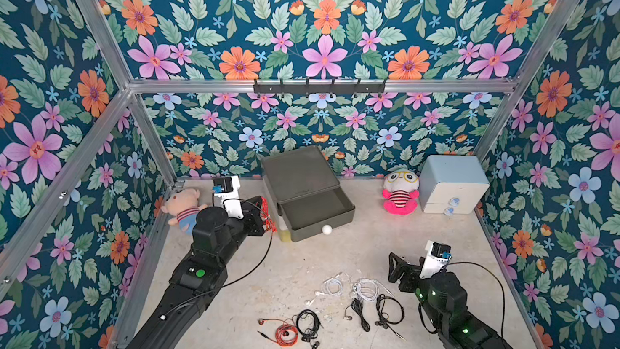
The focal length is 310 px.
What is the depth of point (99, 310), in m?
0.857
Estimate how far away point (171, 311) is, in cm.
49.0
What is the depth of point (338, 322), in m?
0.873
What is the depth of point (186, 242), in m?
1.043
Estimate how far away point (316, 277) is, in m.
0.964
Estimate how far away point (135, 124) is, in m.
1.030
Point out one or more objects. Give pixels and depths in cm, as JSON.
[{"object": "white blue mini drawer cabinet", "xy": [448, 185], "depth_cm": 100.6}]
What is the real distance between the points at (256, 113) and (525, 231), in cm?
93.3
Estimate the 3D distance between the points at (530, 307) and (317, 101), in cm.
91.7
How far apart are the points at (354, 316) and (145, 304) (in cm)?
61.4
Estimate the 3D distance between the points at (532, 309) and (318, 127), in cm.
87.5
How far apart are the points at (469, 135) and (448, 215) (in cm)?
30.0
